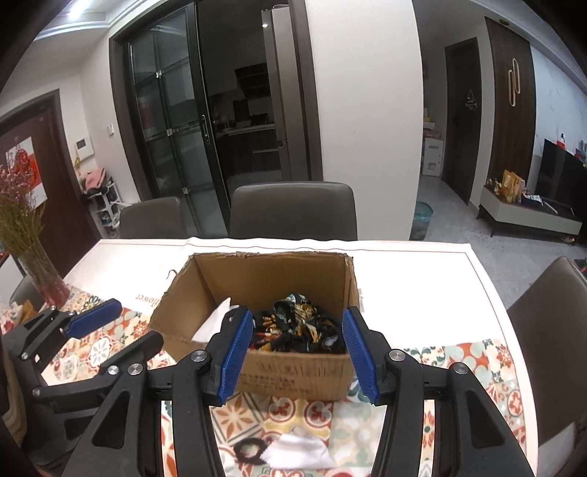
Depth estimate for the spot at pixel 392,79, please. 0.85m.
Length of the straight line joining the spot at pixel 273,155 and the spot at pixel 392,79? 2.48m.
Looking at this photo, what's the depth of the spot at pixel 293,273? 0.31m.
In this picture, how far from the camera is the spot at pixel 190,179? 1.57m.
Give me the difference in range between the spot at pixel 273,155 and the spot at pixel 212,196, the first being farther. 1.46m.
